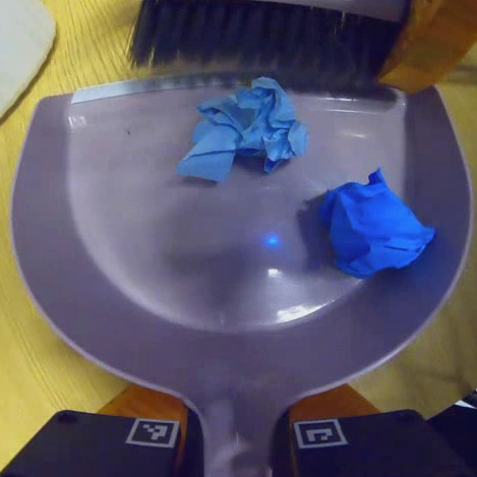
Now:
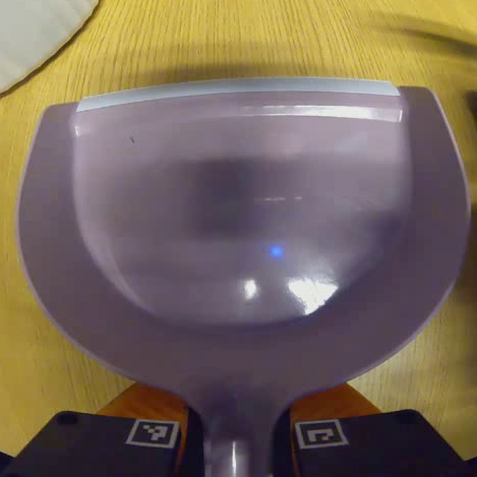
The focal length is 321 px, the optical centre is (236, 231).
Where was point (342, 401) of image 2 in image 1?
on the gripper
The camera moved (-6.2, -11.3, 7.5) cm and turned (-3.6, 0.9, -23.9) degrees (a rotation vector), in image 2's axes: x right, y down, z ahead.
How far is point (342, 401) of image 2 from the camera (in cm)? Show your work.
Match in image 1: it moves with the camera, so can't triangulate
Depth ≈ 9.1 cm
